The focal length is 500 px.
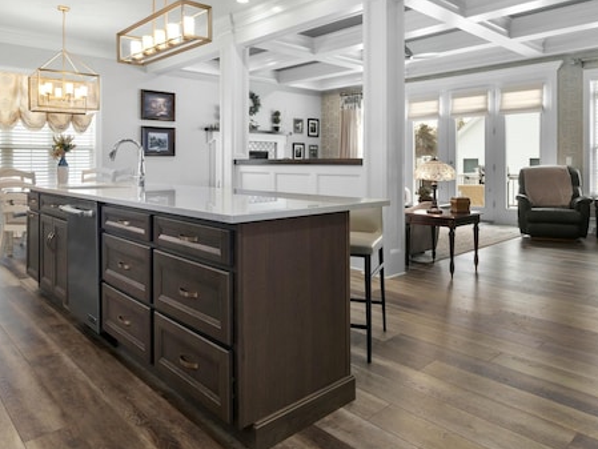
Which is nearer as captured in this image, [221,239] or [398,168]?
[221,239]

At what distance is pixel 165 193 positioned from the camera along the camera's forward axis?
9.26 ft

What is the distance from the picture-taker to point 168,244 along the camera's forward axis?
2.10 meters

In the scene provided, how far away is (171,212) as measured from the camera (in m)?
2.03

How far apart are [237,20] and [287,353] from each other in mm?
5266

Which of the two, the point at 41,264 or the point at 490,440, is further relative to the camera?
the point at 41,264

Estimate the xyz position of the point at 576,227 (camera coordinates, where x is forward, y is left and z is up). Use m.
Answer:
(6.25, -3.57, -0.03)

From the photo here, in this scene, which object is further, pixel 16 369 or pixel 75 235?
pixel 75 235

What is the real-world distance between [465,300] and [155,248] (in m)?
2.44

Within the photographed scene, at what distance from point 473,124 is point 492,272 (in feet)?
15.1

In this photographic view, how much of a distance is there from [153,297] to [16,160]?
5.99 m

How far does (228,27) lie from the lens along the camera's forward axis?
20.6 ft

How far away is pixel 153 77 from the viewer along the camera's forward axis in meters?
8.14

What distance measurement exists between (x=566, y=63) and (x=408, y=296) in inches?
219

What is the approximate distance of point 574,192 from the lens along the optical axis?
6602 millimetres

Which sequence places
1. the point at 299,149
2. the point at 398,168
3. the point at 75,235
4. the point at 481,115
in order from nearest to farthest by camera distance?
the point at 75,235 < the point at 398,168 < the point at 481,115 < the point at 299,149

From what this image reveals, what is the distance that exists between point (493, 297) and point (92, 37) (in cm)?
650

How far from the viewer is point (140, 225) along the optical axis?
231cm

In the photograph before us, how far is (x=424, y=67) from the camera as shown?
859cm

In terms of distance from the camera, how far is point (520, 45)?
22.3 ft

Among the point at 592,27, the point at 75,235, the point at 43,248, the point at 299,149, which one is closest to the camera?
the point at 75,235

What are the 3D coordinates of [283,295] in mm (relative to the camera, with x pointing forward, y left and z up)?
(1867, 58, -263)

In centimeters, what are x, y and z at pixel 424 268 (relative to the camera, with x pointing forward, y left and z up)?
(482, -123, -43)
